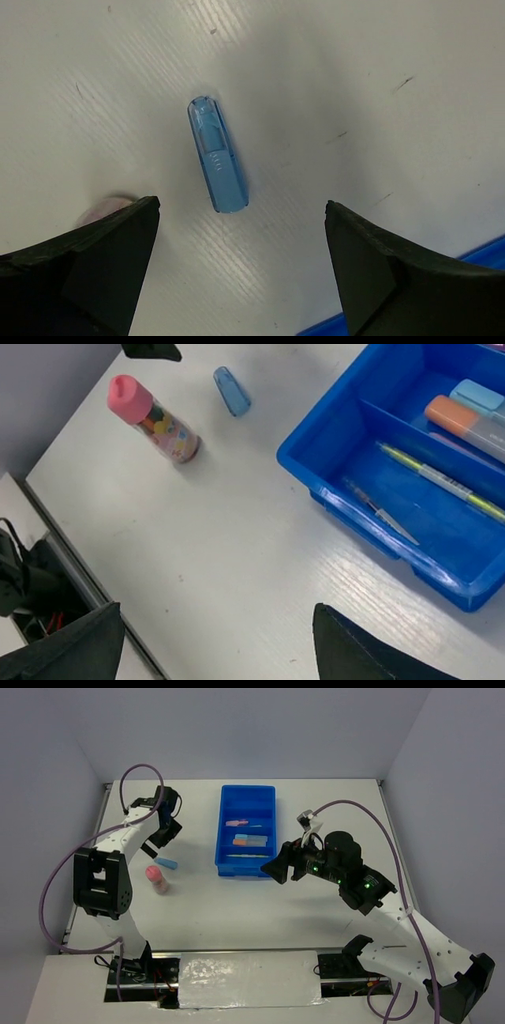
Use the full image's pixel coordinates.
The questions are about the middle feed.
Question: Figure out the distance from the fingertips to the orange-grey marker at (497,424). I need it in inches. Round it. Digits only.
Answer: 13

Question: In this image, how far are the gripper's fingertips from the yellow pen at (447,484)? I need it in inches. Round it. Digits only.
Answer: 11

